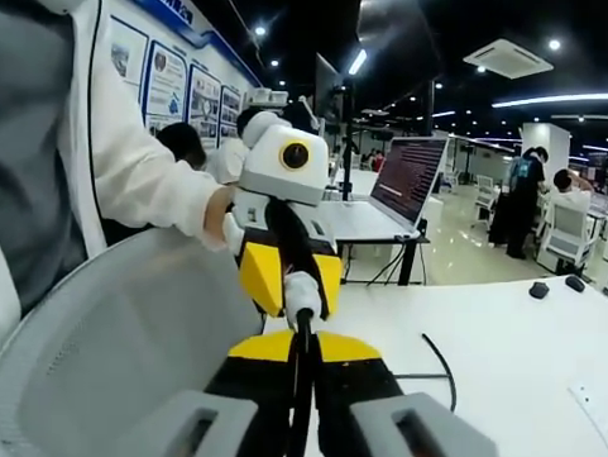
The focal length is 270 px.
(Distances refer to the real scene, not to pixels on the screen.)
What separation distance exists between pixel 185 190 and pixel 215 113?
299.9 centimetres

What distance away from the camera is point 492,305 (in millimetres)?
542

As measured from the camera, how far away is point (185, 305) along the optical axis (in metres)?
0.31

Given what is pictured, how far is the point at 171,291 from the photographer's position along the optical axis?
30.0cm

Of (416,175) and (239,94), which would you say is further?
(239,94)

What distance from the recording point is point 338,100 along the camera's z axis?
1.54m

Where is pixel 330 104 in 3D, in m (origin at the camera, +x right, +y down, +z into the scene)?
(0.156, -0.734, 1.457)

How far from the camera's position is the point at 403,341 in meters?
0.45

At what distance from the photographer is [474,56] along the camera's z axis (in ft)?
7.08

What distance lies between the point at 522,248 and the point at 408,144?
3331 mm

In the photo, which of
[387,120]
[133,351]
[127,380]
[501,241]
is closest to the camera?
[127,380]

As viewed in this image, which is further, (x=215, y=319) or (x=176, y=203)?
(x=215, y=319)

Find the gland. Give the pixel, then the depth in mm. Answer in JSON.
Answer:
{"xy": [301, 294], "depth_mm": 137}

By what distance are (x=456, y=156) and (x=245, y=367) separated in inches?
238.25

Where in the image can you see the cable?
(298, 384)

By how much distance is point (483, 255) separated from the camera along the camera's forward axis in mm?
2816

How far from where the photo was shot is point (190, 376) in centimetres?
27.1

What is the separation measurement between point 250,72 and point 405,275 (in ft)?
12.91

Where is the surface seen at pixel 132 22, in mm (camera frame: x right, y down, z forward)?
(-1229, -1420, 1142)
